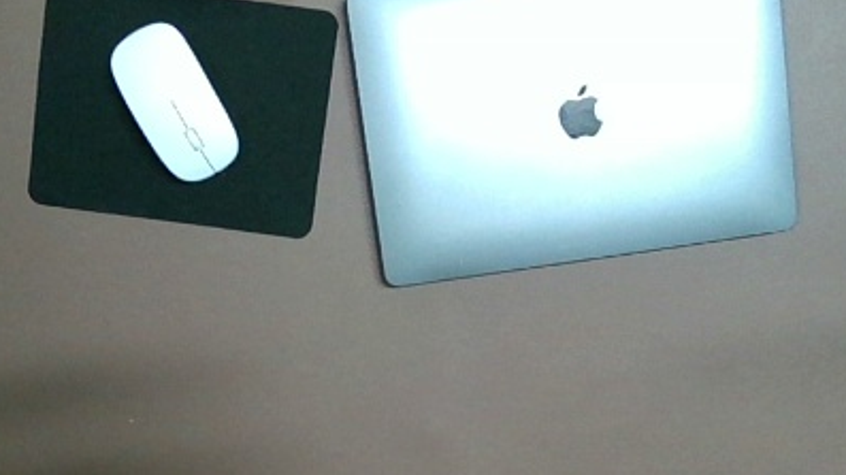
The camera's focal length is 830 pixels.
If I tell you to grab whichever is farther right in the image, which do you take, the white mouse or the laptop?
The laptop
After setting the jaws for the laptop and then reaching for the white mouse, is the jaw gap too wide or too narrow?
Too wide
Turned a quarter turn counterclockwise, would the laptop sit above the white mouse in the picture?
Yes
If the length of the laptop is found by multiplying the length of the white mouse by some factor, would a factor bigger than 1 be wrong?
No
